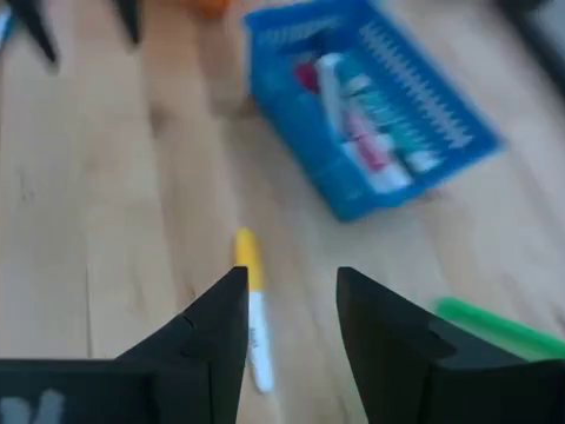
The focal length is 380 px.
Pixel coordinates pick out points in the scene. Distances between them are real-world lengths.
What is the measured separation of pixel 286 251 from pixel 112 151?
0.126 meters

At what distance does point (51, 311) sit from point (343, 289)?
0.160 metres

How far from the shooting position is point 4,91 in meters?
0.231

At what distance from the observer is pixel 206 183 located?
0.243 meters

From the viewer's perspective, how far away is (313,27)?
0.915 ft

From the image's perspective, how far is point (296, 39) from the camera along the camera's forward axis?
0.909 feet

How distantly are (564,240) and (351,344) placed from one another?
296 mm

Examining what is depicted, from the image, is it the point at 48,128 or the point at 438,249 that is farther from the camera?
the point at 438,249

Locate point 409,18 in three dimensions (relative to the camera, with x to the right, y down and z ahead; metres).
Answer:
(0.127, -0.195, 0.393)

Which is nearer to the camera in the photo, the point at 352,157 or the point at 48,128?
the point at 352,157

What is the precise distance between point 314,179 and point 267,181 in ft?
0.103

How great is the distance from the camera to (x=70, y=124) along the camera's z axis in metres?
0.234

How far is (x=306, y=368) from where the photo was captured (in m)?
0.209

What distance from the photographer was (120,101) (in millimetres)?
252

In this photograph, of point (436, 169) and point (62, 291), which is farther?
point (436, 169)

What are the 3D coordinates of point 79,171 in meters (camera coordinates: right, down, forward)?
(-0.122, -0.024, 0.222)

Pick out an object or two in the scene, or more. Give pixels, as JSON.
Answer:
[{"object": "yellow-capped marker", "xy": [254, 309]}]

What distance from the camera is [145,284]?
0.669 ft
